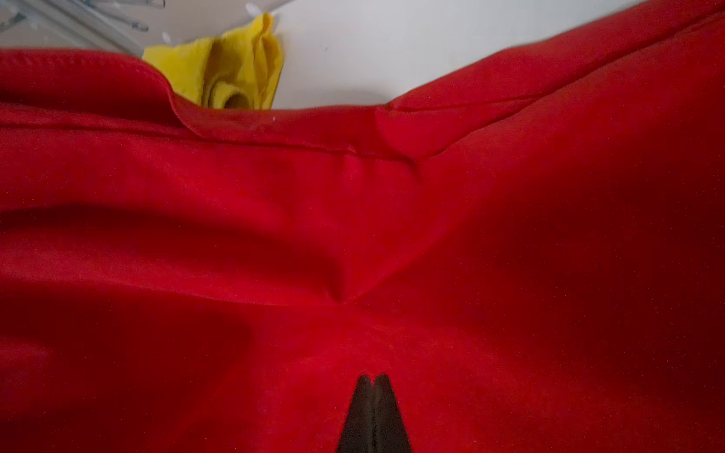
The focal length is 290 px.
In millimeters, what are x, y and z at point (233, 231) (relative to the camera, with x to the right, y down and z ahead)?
(-69, 2, 160)

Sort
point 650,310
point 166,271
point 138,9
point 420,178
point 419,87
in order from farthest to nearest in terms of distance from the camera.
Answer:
point 138,9 > point 419,87 > point 420,178 > point 166,271 > point 650,310

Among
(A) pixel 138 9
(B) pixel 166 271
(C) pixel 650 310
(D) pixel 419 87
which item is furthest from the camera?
(A) pixel 138 9

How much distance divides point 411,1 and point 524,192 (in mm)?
185

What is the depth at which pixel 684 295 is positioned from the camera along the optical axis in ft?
0.371

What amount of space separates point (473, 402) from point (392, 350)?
0.151ft

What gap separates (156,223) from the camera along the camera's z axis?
14.9 cm

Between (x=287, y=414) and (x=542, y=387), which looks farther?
(x=287, y=414)

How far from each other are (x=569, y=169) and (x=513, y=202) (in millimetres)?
30

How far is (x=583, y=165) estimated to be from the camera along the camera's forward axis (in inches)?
5.54

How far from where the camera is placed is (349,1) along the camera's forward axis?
27.9cm

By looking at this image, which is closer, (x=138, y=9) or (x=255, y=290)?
(x=255, y=290)

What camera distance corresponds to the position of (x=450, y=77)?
18.7 cm

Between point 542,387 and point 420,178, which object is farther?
point 420,178

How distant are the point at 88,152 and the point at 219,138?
0.053 meters

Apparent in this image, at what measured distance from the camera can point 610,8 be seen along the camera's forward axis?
15.7cm

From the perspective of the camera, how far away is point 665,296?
11.5 cm

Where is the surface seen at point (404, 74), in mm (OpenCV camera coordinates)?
(33, -111, 224)

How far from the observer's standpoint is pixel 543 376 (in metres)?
0.126

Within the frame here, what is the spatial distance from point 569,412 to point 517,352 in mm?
27

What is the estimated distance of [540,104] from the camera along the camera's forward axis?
0.495ft

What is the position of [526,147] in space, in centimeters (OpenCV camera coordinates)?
(8.7, -3.9, 15.0)

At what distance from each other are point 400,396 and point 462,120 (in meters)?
0.150
